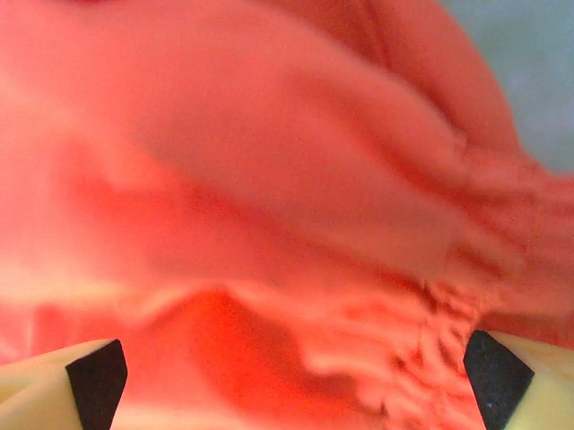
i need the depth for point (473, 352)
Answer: 9 cm
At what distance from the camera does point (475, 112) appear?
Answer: 10 cm
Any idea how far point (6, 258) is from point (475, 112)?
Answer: 19 cm
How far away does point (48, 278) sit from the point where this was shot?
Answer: 15 cm
